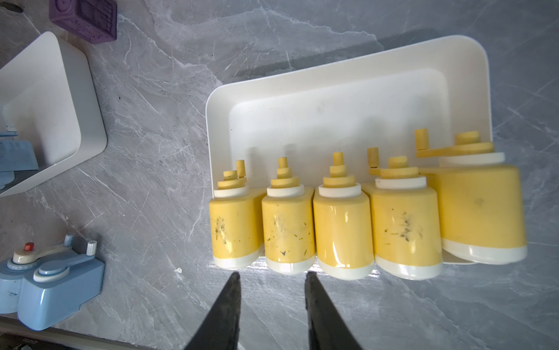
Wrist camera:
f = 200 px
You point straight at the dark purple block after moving 11 in left and 6 in up.
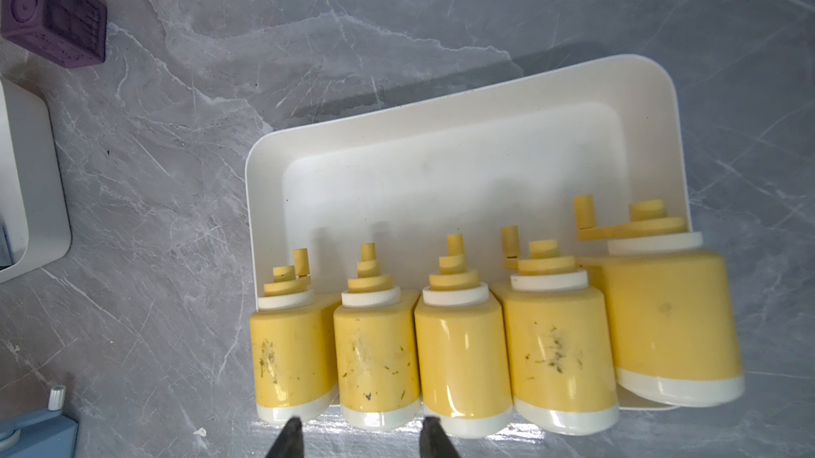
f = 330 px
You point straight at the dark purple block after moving 11 in left and 5 in up.
